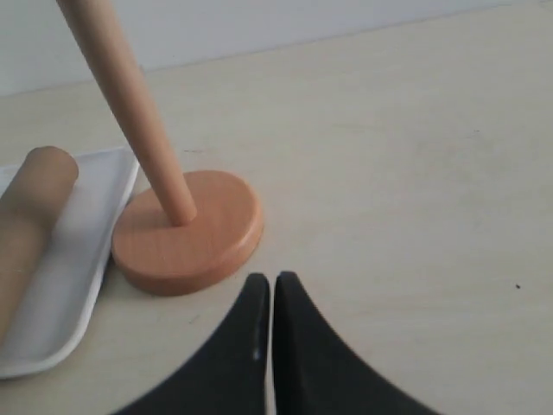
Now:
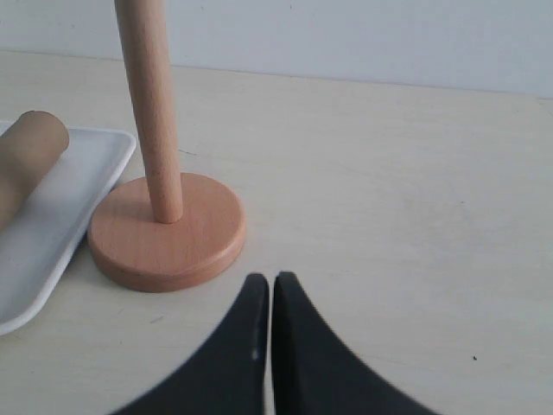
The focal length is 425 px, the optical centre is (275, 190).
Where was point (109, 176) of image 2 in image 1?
[122, 193]
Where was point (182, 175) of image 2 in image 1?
[188, 175]
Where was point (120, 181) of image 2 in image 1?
[133, 195]
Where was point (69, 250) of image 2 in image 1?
[99, 273]
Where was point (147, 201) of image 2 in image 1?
[160, 209]
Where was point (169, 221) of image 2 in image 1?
[185, 223]
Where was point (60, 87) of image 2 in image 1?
[60, 119]
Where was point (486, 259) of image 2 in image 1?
[513, 184]
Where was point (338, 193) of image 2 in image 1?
[347, 154]
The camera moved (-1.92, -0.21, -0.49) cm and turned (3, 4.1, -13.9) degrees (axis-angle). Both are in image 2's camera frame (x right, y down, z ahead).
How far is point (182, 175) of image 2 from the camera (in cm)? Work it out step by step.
Same point in image 1: (188, 175)
Lens distortion: small
With the camera's turn undone = (188, 175) rotated by (-3, -4.1, 13.9) degrees = (160, 173)
Disparity in x = 160 - 182 = -22 px
Pixels from centre = 160 - 275 = -115 px
Depth = (focal length × move right - pixels from centre × move ahead) / disparity = (425 × (-1.92) - (-115) × (-0.49)) / (-22) = (-816 - 56.35) / (-22) = -872.35 / (-22) = 39.7 cm
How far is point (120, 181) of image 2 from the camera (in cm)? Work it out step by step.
Same point in image 1: (133, 195)
Lens distortion: small
With the camera's turn undone = (133, 195) rotated by (-3, -4.1, 13.9) degrees = (99, 179)
Disparity in x = 99 - 120 = -21 px
Pixels from centre = 99 - 275 = -176 px
Depth = (focal length × move right - pixels from centre × move ahead) / disparity = (425 × (-1.92) - (-176) × (-0.49)) / (-21) = (-816 - 86.24) / (-21) = -902.24 / (-21) = 43.0 cm
